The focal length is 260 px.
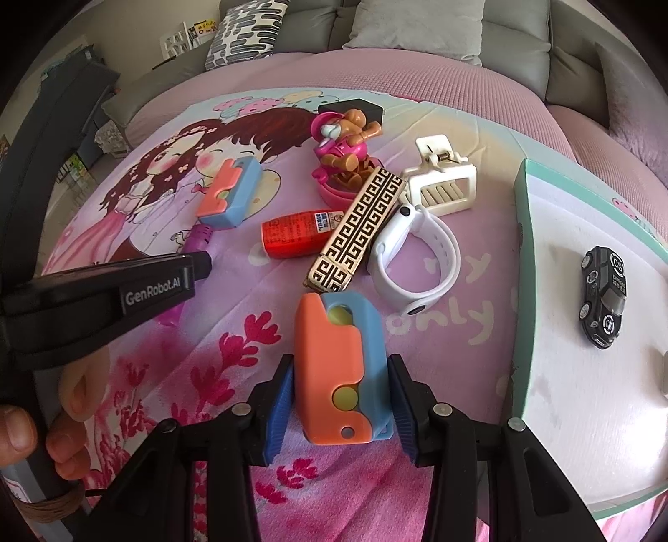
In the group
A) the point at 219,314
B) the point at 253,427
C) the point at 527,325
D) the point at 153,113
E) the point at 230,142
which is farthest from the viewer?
the point at 153,113

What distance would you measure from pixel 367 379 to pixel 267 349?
0.06 meters

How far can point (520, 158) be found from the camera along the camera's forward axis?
7.20 inches

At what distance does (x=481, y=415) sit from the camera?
0.10m

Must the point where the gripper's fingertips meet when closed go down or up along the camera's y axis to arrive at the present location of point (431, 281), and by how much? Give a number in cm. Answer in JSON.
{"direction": "up", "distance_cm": 4.4}

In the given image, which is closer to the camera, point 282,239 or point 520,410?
point 520,410

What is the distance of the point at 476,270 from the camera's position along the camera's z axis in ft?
0.46

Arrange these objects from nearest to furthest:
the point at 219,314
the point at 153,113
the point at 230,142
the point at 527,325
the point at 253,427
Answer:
the point at 253,427
the point at 527,325
the point at 219,314
the point at 230,142
the point at 153,113

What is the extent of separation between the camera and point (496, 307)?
0.13m

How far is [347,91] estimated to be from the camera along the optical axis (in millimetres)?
281

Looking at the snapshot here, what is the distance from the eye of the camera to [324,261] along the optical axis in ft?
0.42

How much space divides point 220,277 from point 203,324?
0.03 metres

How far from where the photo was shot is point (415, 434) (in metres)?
0.07

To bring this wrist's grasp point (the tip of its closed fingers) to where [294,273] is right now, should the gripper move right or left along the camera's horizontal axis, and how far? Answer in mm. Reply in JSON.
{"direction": "left", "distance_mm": 27}

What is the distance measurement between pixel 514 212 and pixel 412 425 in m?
0.17

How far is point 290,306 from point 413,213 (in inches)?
3.24

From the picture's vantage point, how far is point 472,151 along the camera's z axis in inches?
7.45

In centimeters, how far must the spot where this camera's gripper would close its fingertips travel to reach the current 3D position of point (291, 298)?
4.6

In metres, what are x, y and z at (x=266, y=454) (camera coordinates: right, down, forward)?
(-0.021, 0.047, 0.063)

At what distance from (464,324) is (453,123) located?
9.22 inches

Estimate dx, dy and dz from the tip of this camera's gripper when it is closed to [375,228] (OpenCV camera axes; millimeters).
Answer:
(18, -71, 1)

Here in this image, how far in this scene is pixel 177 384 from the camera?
122mm

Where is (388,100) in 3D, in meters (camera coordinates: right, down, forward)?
(0.063, -0.249, 0.256)

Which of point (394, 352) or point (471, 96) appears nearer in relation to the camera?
point (394, 352)

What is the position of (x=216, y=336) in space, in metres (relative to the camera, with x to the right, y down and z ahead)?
(-0.070, 0.024, 0.135)

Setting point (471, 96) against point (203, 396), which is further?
point (471, 96)

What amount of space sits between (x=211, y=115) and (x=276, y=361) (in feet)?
1.27
